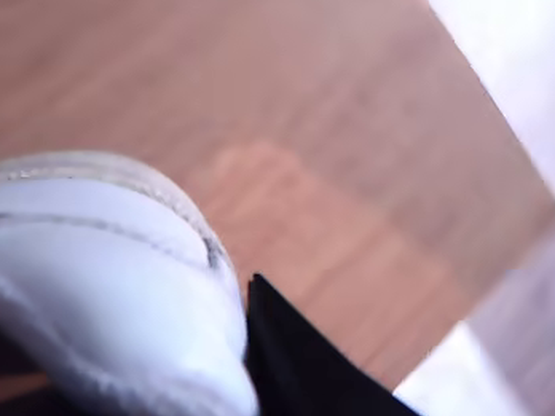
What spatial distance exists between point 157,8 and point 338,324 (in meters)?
0.135

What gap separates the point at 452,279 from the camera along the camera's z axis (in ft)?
0.973

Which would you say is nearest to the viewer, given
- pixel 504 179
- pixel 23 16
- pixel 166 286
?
pixel 166 286

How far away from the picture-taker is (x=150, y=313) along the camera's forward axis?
0.082 m

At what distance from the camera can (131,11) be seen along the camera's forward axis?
0.812ft

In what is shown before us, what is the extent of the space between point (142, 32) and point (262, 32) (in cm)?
4.5

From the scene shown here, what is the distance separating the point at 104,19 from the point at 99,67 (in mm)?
17

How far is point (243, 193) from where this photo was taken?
0.265m

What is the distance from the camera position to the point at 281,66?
10.58 inches

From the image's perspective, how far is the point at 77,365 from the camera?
0.078 metres

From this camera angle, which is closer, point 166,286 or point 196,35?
point 166,286

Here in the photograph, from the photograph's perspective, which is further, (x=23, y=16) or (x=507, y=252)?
(x=507, y=252)

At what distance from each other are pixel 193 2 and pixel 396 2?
3.26 inches

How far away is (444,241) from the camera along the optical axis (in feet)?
0.968

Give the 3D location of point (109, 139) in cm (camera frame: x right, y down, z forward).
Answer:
(-5.8, -2.4, 24.6)

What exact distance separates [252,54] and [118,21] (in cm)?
5.1

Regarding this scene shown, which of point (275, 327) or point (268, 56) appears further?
point (268, 56)

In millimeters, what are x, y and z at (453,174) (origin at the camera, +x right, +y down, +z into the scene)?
(69, -14, 296)

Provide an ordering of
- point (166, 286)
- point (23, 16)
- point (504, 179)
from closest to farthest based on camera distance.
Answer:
point (166, 286), point (23, 16), point (504, 179)

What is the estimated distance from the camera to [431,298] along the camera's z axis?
0.294m

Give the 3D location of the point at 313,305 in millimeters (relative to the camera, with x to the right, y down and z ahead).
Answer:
(13, 36, 276)

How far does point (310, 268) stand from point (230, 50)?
87 mm

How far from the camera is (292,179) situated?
272 mm
